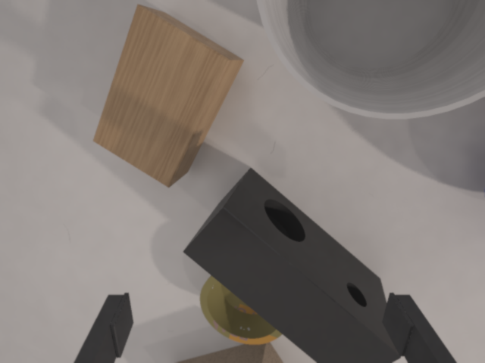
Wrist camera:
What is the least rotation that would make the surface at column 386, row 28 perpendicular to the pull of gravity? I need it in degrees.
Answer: 0
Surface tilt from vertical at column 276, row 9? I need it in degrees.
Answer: 10
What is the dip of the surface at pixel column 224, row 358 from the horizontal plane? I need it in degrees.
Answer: 90
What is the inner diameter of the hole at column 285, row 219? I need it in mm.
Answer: 28
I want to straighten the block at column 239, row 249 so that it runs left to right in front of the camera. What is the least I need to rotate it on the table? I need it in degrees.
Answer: 39
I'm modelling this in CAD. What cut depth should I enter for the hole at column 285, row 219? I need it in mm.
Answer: 10
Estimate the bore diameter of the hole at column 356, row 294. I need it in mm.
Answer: 13
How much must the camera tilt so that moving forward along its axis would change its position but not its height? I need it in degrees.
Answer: 65
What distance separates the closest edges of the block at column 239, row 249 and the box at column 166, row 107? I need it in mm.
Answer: 27
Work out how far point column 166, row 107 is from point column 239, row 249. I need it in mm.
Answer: 77
